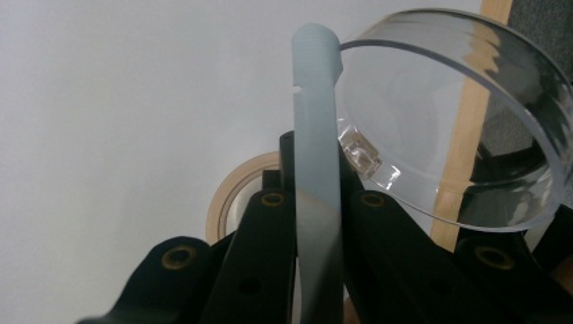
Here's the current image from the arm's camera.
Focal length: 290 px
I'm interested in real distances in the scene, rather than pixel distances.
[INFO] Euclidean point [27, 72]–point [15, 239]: 133 mm
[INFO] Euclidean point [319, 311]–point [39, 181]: 261 mm
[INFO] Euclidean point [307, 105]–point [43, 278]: 271 mm
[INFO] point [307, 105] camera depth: 78 mm
